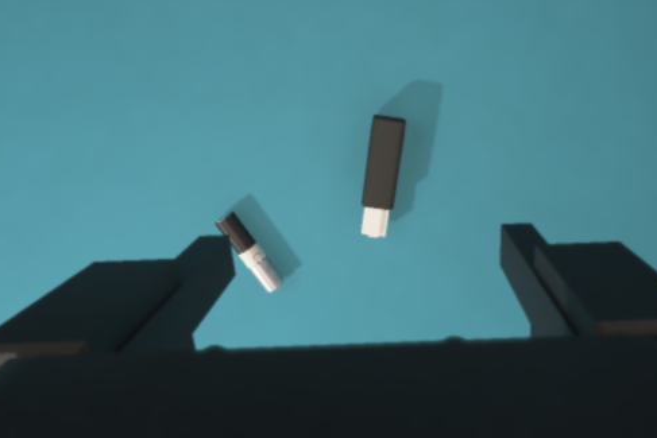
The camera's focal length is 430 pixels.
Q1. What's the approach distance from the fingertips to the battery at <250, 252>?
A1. Around 80 mm.

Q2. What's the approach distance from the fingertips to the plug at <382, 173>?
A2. Around 75 mm.

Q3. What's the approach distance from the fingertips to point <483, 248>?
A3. Around 91 mm.

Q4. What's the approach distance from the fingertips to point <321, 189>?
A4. Around 90 mm.

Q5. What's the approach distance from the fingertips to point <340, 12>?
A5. Around 89 mm.

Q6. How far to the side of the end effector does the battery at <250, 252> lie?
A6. 63 mm to the left.

